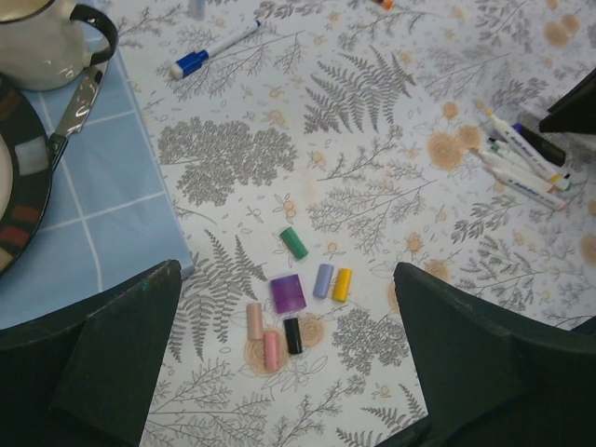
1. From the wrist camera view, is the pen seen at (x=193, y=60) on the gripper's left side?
yes
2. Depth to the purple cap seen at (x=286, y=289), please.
0.320 m
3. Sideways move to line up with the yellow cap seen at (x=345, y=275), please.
0.051 m to the right
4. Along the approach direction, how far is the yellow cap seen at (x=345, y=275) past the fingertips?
0.103 m
